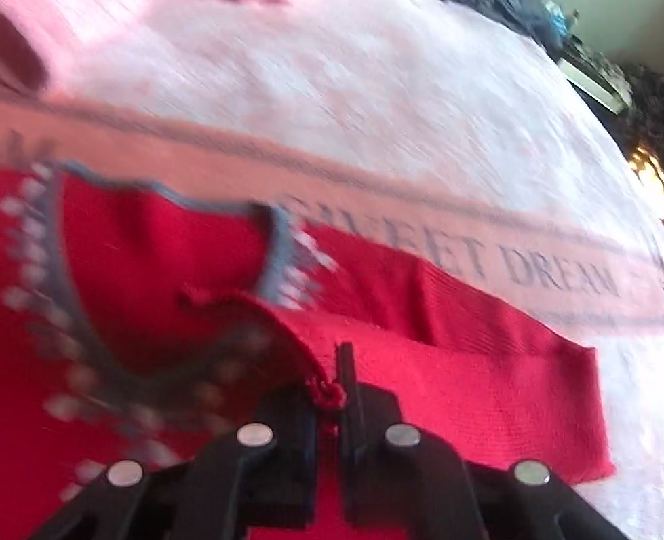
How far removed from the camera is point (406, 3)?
2.354ft

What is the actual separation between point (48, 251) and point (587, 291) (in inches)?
19.38

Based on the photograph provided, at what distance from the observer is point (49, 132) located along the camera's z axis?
250 millimetres

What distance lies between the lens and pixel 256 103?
35.4 cm

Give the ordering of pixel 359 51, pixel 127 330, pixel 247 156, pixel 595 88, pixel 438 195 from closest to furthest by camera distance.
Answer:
pixel 127 330 < pixel 247 156 < pixel 438 195 < pixel 359 51 < pixel 595 88

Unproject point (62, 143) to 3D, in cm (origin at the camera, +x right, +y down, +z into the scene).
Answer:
(-19.8, -9.2, 25.0)

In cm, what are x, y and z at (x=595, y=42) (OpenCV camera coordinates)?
(129.2, -109.2, 150.4)

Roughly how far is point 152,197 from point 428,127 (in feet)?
1.06

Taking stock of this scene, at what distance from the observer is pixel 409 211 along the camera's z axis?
0.35 metres

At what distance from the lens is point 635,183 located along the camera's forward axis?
0.73 metres

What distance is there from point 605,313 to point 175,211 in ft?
1.44

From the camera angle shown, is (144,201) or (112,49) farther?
(112,49)

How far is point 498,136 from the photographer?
50.7cm

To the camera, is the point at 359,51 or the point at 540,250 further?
the point at 359,51

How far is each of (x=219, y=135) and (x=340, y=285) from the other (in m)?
0.16

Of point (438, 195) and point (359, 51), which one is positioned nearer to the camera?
point (438, 195)

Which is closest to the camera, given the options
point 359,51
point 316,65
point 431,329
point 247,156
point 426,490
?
point 426,490

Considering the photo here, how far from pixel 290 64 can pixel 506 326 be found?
342 mm

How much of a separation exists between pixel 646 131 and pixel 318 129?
2.07 m

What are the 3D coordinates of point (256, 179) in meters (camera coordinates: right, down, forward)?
(-0.057, -0.067, 0.303)

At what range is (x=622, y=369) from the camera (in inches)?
14.07

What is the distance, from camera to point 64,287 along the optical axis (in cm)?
19.8

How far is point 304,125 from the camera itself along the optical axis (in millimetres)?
363
